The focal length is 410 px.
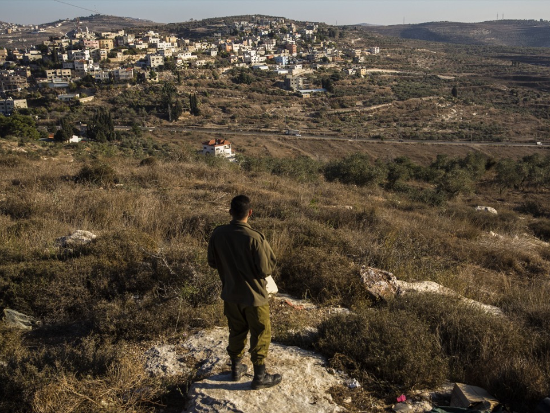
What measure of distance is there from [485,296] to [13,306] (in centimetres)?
523

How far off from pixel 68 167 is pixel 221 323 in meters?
8.72

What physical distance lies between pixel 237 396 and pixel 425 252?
4.49 metres

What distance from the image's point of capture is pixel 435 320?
376 cm

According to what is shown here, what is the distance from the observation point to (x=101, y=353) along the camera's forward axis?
2.98 meters

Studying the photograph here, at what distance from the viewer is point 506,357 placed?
3.24 metres

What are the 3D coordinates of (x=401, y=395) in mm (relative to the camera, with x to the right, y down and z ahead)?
(878, 1311, 2836)

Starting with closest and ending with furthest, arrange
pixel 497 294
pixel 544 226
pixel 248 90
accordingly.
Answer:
pixel 497 294 < pixel 544 226 < pixel 248 90

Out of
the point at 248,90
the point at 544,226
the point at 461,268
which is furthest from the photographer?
the point at 248,90

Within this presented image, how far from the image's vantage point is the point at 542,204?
17.6 meters

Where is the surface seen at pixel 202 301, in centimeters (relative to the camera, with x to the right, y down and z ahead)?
(-73, 95, 412)

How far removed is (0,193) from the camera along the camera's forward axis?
8.17 metres

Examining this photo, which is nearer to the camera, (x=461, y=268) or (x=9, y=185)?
(x=461, y=268)

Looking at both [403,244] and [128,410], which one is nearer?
[128,410]

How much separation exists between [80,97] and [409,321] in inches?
2801

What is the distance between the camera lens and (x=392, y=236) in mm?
6684

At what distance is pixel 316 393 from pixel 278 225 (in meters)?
3.45

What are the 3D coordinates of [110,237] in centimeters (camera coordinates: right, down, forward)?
(-194, 36, 488)

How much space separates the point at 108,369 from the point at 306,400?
1.37 meters

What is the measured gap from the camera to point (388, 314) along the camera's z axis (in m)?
3.55

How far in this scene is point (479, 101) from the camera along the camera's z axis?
73.5 meters

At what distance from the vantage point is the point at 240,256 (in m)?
2.84

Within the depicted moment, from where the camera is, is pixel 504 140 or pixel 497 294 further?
pixel 504 140
